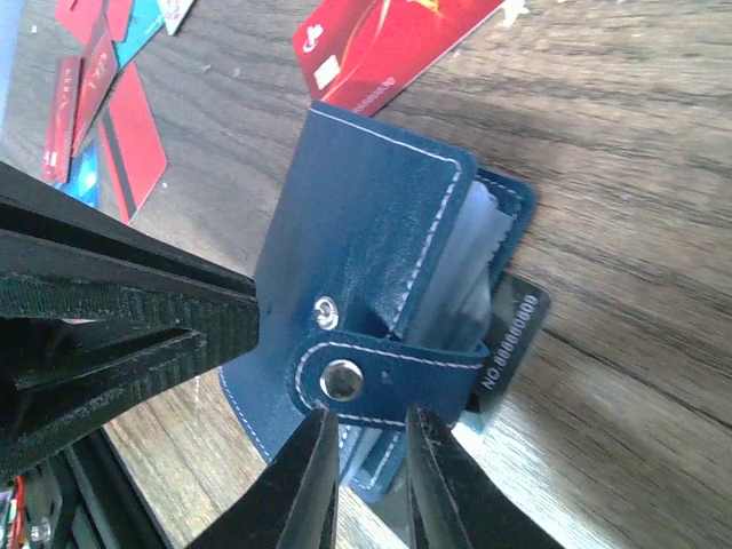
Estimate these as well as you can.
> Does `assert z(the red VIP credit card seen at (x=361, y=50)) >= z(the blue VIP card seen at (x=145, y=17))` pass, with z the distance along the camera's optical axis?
No.
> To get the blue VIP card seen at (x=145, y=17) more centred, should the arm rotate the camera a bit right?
No.
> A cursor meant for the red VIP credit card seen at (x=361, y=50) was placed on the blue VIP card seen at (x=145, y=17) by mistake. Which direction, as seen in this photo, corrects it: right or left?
Right.
